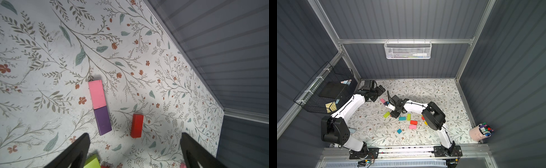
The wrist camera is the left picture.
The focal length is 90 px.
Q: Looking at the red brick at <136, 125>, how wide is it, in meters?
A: About 0.033 meters.
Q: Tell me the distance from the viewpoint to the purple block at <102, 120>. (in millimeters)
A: Somewhere near 219 millimeters.
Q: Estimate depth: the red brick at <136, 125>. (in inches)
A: Approximately 10.5 inches.
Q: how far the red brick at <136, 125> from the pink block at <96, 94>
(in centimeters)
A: It comes to 13.9 centimeters.
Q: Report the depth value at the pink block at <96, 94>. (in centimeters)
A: The pink block at <96, 94> sits about 21.4 centimeters away.
